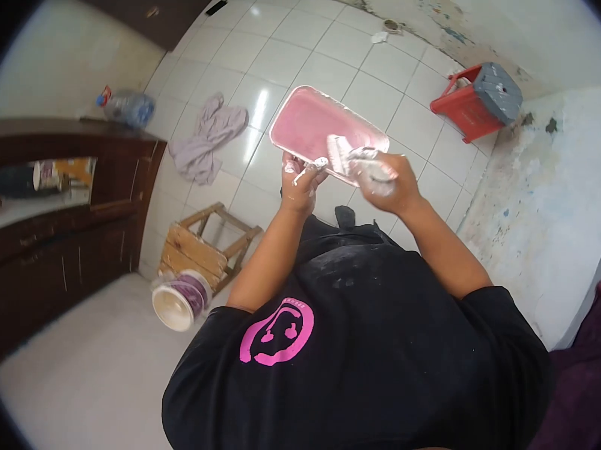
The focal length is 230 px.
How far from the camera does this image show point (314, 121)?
1.283ft

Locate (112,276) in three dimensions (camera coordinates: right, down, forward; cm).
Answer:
(-131.8, 33.9, 118.6)

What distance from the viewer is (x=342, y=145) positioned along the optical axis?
0.351 m

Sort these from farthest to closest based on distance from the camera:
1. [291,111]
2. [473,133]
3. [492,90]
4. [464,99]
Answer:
1. [473,133]
2. [464,99]
3. [492,90]
4. [291,111]

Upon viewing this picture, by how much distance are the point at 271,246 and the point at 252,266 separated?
47mm

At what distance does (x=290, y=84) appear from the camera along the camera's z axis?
116.8cm

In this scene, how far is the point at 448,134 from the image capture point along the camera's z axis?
1.115 meters

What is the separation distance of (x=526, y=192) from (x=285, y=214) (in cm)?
123.1

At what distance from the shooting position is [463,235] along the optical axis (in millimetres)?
1157

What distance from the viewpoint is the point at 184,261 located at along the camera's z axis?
2.846ft

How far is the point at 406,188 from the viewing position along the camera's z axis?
286 mm

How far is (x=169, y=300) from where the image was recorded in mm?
791

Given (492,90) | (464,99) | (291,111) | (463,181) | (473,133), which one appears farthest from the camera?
(463,181)

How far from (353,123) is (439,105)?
1042 mm

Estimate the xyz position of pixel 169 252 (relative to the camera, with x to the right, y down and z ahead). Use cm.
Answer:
(-56.4, 11.1, 87.2)

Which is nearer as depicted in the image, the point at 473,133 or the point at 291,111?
the point at 291,111

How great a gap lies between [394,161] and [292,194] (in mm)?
163

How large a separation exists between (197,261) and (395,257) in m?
0.765

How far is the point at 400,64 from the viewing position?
1.051 metres

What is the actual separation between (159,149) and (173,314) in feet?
3.514

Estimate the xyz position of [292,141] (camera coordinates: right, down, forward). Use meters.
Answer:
(-0.015, -0.151, 0.401)

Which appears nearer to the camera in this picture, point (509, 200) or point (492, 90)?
point (492, 90)

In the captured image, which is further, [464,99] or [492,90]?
[464,99]
